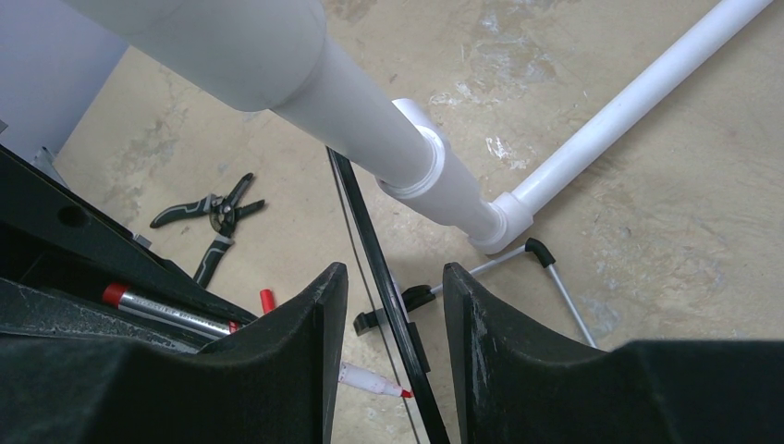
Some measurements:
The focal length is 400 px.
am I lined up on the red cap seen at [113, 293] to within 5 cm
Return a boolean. False
